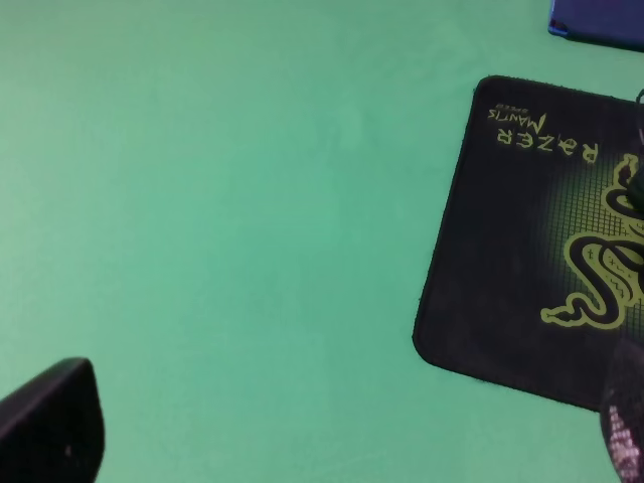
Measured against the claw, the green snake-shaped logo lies right.
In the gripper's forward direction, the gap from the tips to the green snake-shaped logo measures 25.6cm.
